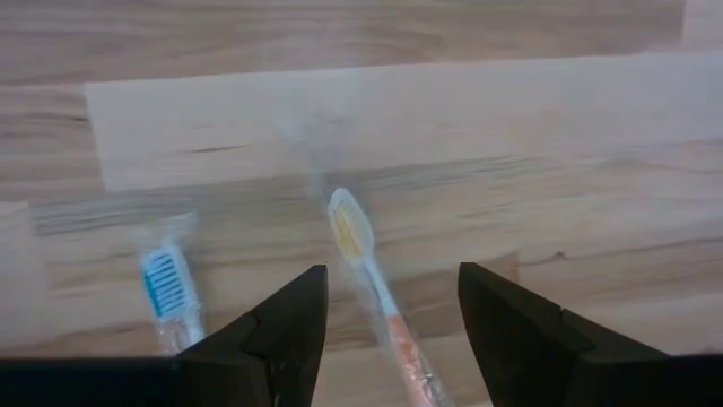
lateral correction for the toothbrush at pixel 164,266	0.095 m left
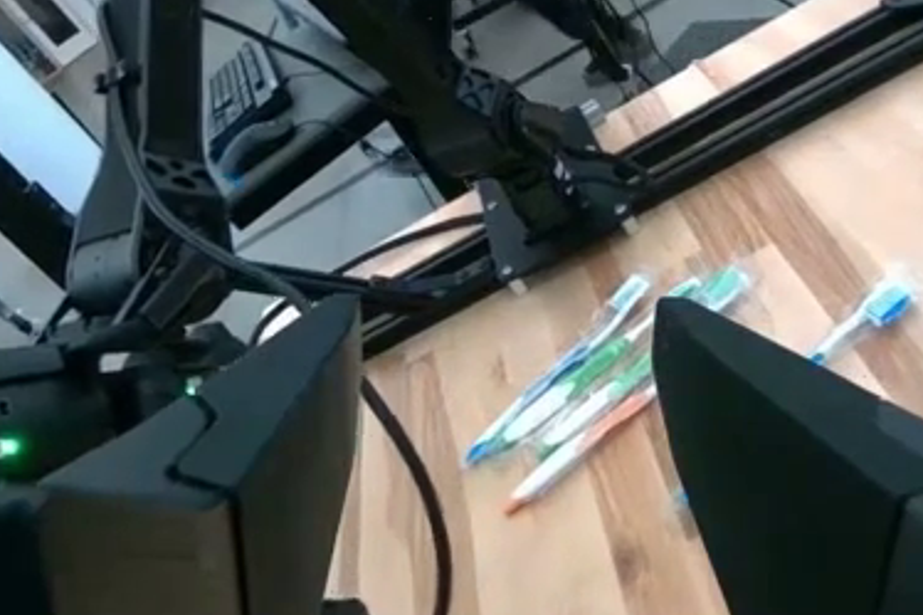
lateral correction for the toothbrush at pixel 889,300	0.257 m right
